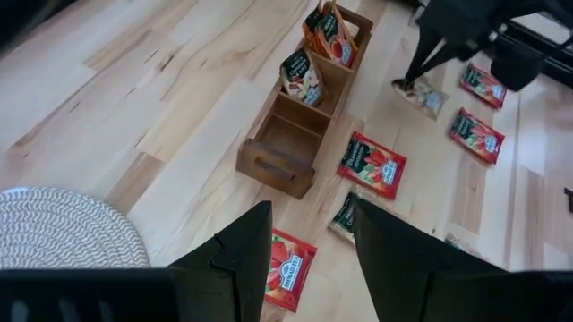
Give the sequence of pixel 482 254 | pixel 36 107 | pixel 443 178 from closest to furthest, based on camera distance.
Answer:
pixel 36 107
pixel 482 254
pixel 443 178

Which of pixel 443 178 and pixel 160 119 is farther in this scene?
pixel 443 178

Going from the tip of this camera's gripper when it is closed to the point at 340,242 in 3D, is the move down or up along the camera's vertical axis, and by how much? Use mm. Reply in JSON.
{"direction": "down", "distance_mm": 64}

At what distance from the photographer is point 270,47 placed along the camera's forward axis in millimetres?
403

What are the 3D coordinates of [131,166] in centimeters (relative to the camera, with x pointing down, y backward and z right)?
(0.3, -29.3, -15.9)

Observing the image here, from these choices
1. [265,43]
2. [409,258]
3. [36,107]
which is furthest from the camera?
[265,43]

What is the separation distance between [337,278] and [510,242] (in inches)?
9.05

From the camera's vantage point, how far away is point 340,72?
1.160 feet

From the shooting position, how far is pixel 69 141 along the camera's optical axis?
290 millimetres

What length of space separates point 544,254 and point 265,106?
0.381 metres

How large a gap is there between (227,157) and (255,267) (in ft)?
0.828

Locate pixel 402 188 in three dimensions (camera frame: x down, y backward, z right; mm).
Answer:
(29, -349, 138)

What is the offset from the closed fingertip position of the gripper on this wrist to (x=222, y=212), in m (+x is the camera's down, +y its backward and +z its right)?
(0.030, -0.183, -0.076)

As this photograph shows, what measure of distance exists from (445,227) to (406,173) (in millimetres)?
76

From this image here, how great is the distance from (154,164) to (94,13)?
0.746 feet

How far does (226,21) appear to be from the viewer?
0.408 meters

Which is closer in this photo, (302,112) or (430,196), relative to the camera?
(302,112)

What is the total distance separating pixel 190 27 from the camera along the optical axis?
389 millimetres

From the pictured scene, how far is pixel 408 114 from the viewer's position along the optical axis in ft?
1.318

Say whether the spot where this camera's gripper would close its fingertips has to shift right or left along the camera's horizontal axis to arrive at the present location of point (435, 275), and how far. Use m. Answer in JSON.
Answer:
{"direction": "right", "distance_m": 0.019}

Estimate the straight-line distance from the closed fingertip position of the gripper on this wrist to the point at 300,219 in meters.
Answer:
0.201

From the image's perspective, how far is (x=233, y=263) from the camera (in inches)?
2.44

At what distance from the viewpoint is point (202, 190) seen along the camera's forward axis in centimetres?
29.8

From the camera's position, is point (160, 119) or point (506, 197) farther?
point (506, 197)

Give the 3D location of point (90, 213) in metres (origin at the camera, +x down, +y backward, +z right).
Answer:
(0.045, -0.260, -0.178)

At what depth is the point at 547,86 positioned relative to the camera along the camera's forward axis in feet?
1.635

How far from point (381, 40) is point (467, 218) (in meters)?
0.293
